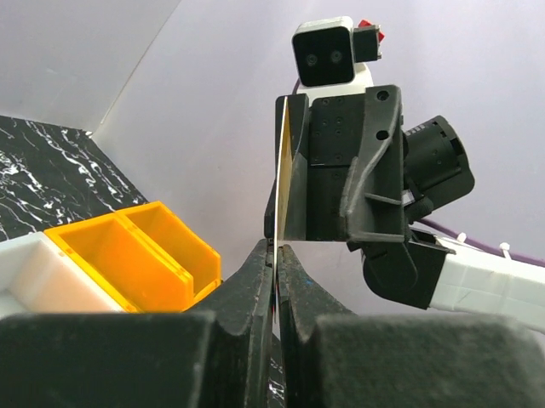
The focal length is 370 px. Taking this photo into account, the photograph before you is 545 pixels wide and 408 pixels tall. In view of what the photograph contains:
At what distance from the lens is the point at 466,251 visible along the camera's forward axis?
31.8cm

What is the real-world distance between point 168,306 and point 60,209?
0.760ft

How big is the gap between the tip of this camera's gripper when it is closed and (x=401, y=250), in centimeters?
17.9

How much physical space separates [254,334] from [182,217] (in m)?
0.740

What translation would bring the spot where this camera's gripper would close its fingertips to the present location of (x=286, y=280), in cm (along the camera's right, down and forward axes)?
(0.3, 0.2, -4.8)

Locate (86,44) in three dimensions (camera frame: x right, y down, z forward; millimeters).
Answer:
(-342, -293, 682)

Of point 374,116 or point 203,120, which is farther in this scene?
point 203,120

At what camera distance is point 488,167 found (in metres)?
0.581

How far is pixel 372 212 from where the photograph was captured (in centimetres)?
20.8

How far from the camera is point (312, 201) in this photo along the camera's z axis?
0.247 m

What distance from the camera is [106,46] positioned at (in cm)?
71.5

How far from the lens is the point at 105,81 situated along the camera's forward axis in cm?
77.0

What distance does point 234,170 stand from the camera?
736 mm

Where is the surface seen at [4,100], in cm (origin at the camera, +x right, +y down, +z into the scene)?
(-46.4, -17.9, 64.3)

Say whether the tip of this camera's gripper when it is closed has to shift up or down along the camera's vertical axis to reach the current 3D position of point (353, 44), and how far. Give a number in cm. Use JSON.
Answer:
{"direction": "up", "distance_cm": 13.1}

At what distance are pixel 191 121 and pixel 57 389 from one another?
77.2cm

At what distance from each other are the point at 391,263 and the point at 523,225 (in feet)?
1.331

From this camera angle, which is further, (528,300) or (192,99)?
(192,99)

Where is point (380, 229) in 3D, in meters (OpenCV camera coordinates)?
(0.063, 0.015, 0.215)

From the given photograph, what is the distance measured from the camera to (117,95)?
2.696ft

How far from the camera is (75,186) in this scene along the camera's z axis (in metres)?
0.630

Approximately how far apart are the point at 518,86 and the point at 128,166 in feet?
2.479

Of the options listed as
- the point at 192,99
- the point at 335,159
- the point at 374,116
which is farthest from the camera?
the point at 192,99

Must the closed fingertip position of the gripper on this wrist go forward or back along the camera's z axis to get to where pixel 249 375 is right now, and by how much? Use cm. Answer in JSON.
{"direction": "back", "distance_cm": 9.7}

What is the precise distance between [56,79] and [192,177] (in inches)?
12.01

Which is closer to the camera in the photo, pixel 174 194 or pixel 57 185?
pixel 57 185

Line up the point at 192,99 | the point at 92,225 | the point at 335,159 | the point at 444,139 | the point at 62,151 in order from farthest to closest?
1. the point at 192,99
2. the point at 62,151
3. the point at 92,225
4. the point at 444,139
5. the point at 335,159
